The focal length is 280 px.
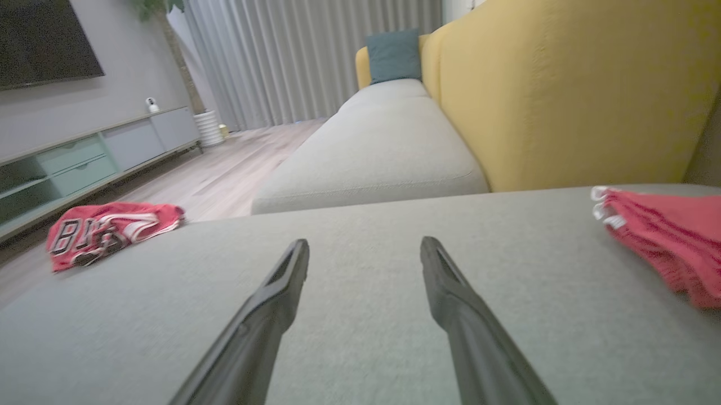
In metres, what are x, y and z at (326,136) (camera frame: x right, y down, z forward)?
(-0.115, -0.299, 0.929)

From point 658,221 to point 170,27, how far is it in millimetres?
4024

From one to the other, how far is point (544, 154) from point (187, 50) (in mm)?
4118

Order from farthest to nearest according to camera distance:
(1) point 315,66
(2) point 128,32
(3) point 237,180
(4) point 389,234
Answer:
(1) point 315,66 → (2) point 128,32 → (3) point 237,180 → (4) point 389,234

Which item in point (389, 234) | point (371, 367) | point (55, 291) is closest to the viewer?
point (371, 367)

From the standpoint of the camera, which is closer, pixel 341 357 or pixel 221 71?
pixel 341 357

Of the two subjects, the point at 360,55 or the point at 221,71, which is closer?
the point at 360,55

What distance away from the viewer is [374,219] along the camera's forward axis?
1.244 ft

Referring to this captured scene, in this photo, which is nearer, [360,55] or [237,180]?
[237,180]

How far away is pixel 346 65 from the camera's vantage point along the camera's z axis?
3.318m

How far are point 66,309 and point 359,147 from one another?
630mm

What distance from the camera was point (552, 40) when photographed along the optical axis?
392mm

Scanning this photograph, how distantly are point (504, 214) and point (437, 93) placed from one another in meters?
1.368

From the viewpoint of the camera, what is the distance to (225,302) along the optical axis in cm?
28.0

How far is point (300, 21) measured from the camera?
3122 millimetres

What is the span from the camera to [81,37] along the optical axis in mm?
2023

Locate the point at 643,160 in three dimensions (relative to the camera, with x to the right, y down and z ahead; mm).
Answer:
(471, -110, 442)

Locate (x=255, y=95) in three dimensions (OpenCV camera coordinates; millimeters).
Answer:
(-1383, -1711, 3599)

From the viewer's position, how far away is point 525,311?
0.696 feet

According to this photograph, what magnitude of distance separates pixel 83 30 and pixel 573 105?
329.2 centimetres

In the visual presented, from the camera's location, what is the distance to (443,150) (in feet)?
2.186

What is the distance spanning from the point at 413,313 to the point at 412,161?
18.09 inches

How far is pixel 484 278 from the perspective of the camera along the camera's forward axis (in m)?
0.246
